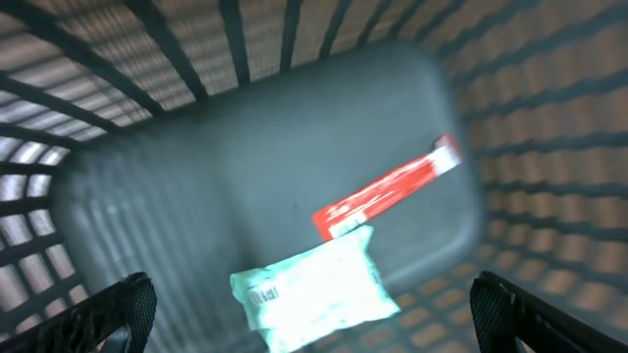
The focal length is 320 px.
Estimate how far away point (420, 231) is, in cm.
32.2
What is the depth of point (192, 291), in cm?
28.3
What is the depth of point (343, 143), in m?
0.304
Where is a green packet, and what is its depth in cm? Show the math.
Position in the image: (312, 294)
Opposite edges: (247, 317), (376, 271)
Span in the image = sqrt((376 - 247)^2 + (317 - 271)^2) = 137 px
Real span: about 13.0 cm
Distance from the camera = focal length * real span / span in the image = 320 * 13.0 / 137 = 30.4 cm
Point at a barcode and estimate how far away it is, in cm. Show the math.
Position in the image: (262, 295)
Opposite edges: (251, 298), (278, 294)
Span in the image = sqrt((278 - 251)^2 + (298 - 294)^2) = 27 px
Real span: about 2.5 cm
Distance from the camera = focal length * real span / span in the image = 320 * 2.5 / 27 = 29.6 cm
